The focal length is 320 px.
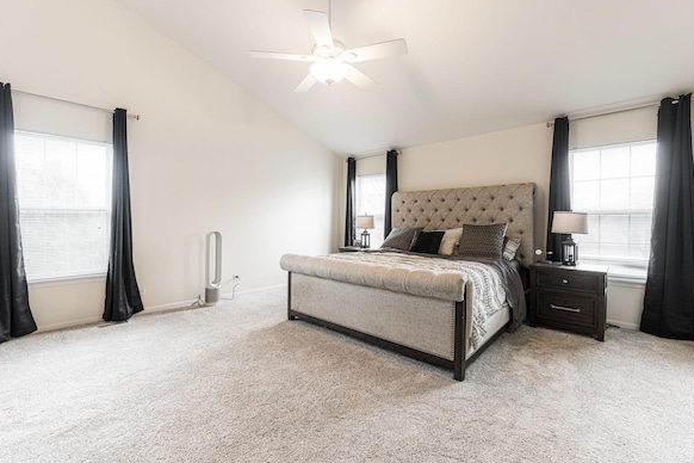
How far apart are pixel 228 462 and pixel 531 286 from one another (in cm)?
329

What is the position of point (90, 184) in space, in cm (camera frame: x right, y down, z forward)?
(-288, -53, 361)

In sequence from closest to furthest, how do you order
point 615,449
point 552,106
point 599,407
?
point 615,449 → point 599,407 → point 552,106

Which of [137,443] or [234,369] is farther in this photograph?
[234,369]

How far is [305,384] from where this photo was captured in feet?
7.55

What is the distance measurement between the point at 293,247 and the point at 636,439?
184 inches

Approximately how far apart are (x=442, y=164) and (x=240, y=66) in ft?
10.4

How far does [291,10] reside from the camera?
319 cm

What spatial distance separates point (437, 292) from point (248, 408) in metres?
1.46

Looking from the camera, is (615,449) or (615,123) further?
(615,123)

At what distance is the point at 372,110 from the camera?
14.8 feet

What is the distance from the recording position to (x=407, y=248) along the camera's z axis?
14.3 ft

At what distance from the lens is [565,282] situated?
3322 mm

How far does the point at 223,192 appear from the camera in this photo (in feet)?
15.3

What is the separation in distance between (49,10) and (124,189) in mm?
1888

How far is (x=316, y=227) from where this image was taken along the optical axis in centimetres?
597

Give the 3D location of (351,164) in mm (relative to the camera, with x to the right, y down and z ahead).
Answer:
(76, -1278, 6103)

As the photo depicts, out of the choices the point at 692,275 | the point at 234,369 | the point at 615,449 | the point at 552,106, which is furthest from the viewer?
the point at 552,106

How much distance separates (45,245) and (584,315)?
217 inches

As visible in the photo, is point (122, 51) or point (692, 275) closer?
point (692, 275)

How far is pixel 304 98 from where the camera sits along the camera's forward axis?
4619mm

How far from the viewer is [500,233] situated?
12.4 ft

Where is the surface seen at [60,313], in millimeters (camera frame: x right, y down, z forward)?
(-3039, 862, 3445)
